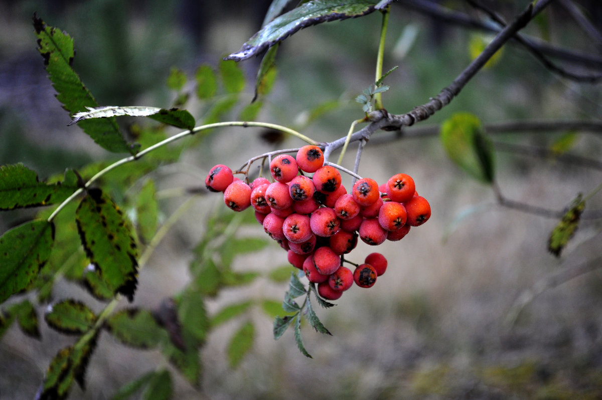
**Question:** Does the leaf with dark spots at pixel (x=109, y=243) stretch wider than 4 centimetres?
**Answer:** nope

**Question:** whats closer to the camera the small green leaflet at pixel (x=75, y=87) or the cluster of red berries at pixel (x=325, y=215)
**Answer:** cluster of red berries

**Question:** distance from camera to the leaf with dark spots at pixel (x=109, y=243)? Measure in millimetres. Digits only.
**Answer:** 150

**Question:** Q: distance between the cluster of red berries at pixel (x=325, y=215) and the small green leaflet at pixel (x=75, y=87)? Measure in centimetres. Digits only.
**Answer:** 9.6

